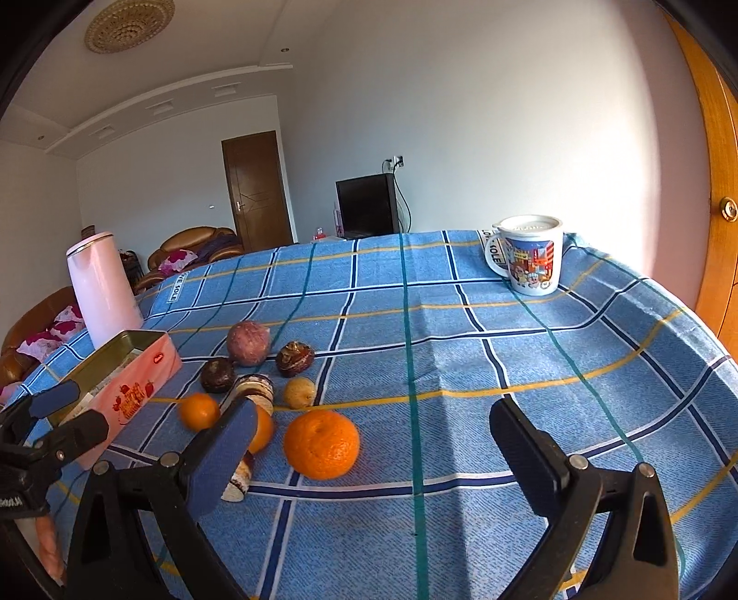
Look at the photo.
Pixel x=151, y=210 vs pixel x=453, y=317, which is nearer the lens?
pixel x=453, y=317
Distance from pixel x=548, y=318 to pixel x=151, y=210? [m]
4.669
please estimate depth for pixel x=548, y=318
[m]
0.289
